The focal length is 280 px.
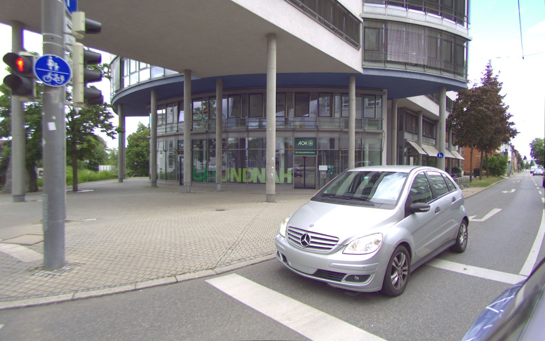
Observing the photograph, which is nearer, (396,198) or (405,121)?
(396,198)

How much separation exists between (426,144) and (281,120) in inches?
749

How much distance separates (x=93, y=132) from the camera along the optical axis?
2003 cm

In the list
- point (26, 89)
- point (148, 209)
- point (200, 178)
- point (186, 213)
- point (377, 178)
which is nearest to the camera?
point (26, 89)

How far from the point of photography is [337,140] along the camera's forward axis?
20.3 metres

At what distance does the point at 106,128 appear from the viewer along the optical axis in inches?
676

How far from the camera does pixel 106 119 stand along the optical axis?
19.1 m

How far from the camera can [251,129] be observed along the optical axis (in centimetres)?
1986

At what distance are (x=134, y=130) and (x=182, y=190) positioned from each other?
31.4 meters

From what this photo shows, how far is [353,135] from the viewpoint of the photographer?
1737cm

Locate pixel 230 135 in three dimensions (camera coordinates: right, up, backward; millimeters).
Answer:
(-2797, 2231, -20426)

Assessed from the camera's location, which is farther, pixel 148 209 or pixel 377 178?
pixel 148 209

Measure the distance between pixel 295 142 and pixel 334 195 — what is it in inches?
595

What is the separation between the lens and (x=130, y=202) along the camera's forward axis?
11.1 meters

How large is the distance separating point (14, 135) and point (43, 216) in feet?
23.1

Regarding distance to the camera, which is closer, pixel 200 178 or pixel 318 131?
pixel 318 131

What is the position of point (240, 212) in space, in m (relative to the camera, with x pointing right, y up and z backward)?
(-0.89, -1.35, -8.74)

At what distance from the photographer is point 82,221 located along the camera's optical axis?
677cm

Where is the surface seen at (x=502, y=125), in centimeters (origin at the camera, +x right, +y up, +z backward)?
(2436, 419, -2936)

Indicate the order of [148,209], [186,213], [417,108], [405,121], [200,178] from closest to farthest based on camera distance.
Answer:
[186,213] → [148,209] → [200,178] → [405,121] → [417,108]

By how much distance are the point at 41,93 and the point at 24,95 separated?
52.2 ft

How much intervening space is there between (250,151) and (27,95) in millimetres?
16921

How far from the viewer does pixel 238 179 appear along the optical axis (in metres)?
20.4
